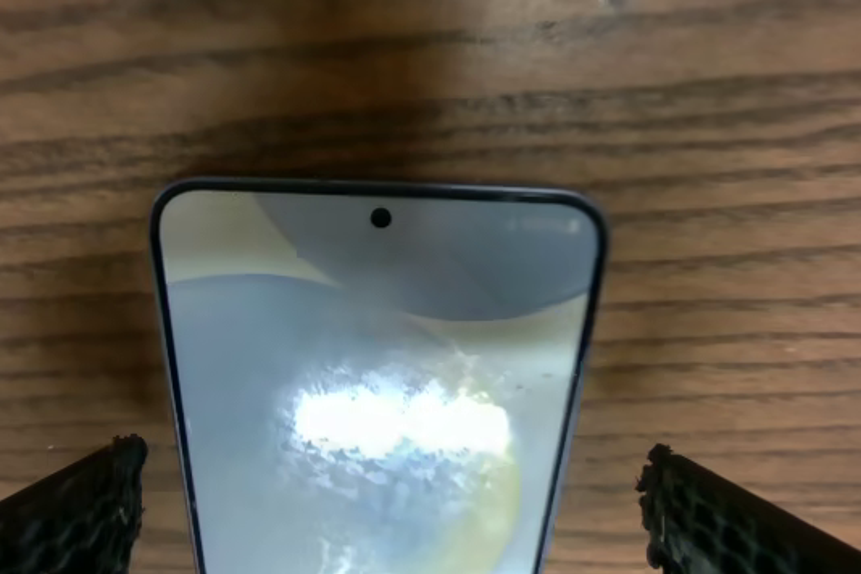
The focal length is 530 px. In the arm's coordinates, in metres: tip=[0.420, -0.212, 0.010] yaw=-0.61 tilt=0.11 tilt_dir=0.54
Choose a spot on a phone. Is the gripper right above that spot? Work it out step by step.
Phone: at (374, 371)
Going straight down, the gripper lands at: (394, 449)
Offset right in the picture ≈ -0.004 m
Offset up in the picture ≈ 0.018 m
Picture right, in the arm's axes = (cos(yaw), sin(yaw)) = (cos(-0.61), sin(-0.61)) = (0.820, -0.573)
Picture up, in the arm's axes = (-sin(yaw), cos(yaw)) = (0.573, 0.820)
Move = offset right * picture right + offset up * picture up = -0.004 * (0.820, -0.573) + 0.018 * (0.573, 0.820) = (0.007, 0.017) m
Target = tip + move = (0.420, -0.212) + (0.007, 0.017) = (0.427, -0.195) m
Length of the move = sqrt(0.007^2 + 0.017^2) = 0.018 m
Lined up (within 0.02 m)? 0.018 < 0.02, so yes
